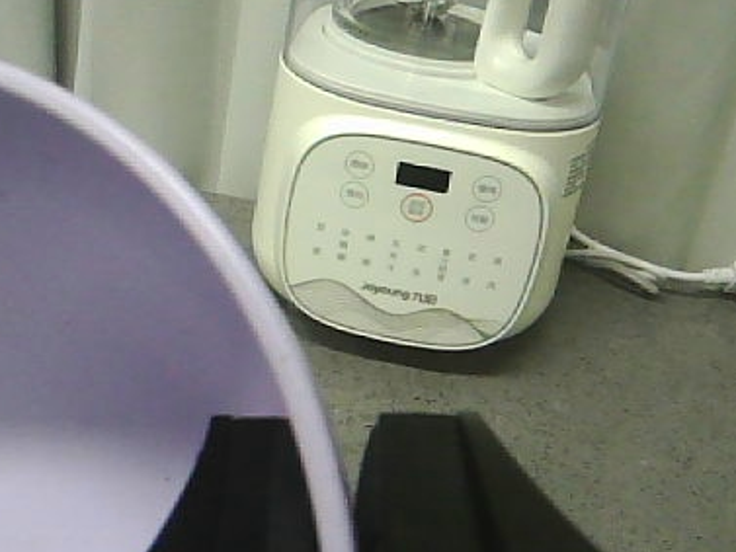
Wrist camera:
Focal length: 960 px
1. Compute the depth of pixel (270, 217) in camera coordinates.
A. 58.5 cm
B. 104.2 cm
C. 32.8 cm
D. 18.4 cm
A
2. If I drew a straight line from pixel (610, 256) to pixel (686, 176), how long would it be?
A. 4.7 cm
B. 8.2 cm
B
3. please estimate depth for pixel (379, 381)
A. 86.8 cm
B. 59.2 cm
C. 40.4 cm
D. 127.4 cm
B
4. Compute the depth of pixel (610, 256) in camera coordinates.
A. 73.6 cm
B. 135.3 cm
A
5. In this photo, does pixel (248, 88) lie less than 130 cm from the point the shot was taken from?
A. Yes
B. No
A
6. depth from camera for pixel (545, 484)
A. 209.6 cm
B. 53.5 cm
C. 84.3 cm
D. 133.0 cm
B
